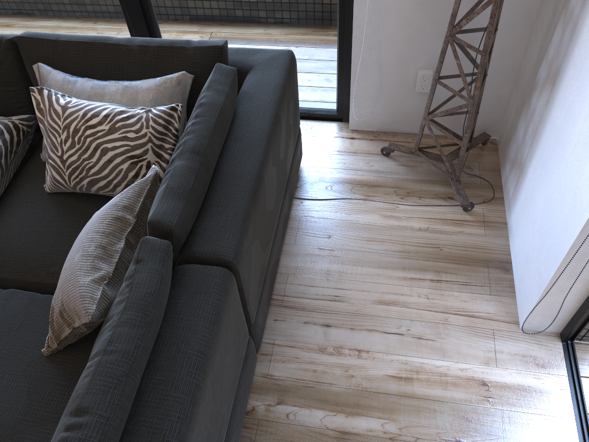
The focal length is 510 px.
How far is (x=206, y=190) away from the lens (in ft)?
4.86

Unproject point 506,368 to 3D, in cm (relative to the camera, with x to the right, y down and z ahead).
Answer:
(70, 46, 169)

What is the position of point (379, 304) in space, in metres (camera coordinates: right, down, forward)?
(0.31, 0.27, 1.86)

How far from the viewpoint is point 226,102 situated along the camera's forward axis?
157cm

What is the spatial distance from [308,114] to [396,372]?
1361mm

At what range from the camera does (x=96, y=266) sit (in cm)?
125

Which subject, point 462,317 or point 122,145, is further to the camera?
point 462,317

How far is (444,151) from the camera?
234cm

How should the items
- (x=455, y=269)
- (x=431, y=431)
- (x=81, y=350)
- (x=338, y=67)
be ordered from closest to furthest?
(x=81, y=350) → (x=431, y=431) → (x=455, y=269) → (x=338, y=67)

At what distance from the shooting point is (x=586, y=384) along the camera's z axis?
167 cm

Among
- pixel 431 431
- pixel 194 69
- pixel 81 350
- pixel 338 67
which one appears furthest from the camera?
pixel 338 67

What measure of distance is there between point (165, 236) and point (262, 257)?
419 millimetres

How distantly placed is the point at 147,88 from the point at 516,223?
142 cm

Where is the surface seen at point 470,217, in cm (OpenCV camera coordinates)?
(72, -5, 209)

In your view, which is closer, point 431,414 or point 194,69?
point 431,414

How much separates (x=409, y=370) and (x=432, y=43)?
1284 mm

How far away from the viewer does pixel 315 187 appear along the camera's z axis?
2.24m

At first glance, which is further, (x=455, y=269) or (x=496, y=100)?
(x=496, y=100)

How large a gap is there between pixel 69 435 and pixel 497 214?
5.75ft

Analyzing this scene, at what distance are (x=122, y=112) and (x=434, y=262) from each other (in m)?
1.24

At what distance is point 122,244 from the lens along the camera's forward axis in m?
1.30

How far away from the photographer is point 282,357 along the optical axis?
175cm

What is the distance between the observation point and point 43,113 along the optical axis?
1655 millimetres
